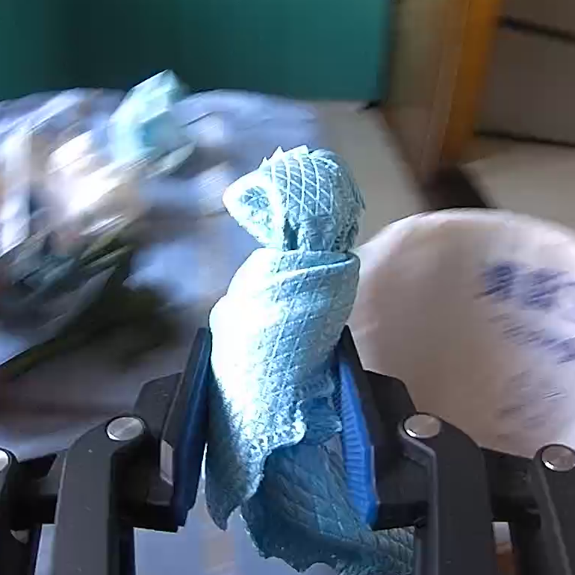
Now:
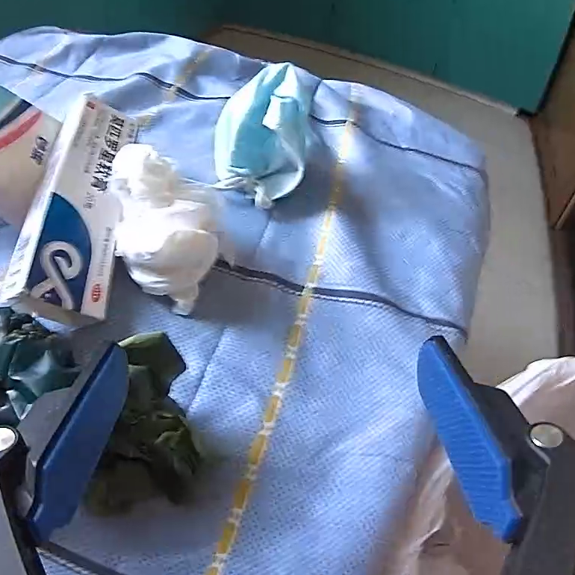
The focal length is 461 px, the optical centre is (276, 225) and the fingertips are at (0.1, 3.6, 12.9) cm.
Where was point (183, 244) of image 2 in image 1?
[120, 191]
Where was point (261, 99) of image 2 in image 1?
[142, 105]
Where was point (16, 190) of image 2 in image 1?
out of view
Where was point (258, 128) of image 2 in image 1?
[144, 126]
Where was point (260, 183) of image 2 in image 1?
[157, 162]
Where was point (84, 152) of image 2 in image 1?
[36, 157]
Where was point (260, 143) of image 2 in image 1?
[151, 133]
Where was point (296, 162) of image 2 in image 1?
[180, 143]
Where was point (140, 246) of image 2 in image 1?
[93, 197]
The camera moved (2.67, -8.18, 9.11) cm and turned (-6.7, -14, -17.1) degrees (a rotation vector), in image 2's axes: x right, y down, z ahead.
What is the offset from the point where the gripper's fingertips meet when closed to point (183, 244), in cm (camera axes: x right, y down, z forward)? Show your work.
In image 1: (120, 191)
Lens distortion: small
Without the rotation = (120, 191) rotated by (6.7, 14, 17.1) degrees = (259, 112)
Disparity in y = 112 − 244 = -132 px
Pixels from centre = 112 − 225 = -113 px
Depth = (focal length × move down − pixels from centre × move ahead) / disparity = (461 × (-8.18) − (-113) × 9.11) / (-132) = (-3770.98 − (-1029.43)) / (-132) = -2741.55 / (-132) = 20.8 cm
Right of the camera = (x − centre x) × depth / focal length = (183 − 276) × 20.8 / 461 = -4.2 cm
Down from the camera = (y − centre y) × depth / focal length = (244 − 225) × 20.8 / 461 = 0.9 cm
Offset = (right, down, depth) − fingertips = (-4.2, 0.9, 20.8) − (0.1, 3.6, 12.9) = (-4.3, -2.7, 7.9) cm
Is that point where the fingertips would close? no
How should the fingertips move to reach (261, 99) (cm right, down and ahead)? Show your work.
In image 1: (142, 105)
Lens distortion: too large to triangulate
Depth ≈ 26.4 cm
Right of the camera ≈ -0.9 cm
Down from the camera ≈ -7.4 cm
Offset = (right, down, depth) − fingertips = (-0.9, -7.4, 26.4) − (0.1, 3.6, 12.9) = (-1.0, -11.0, 13.5) cm
Is that point where the fingertips would close? no
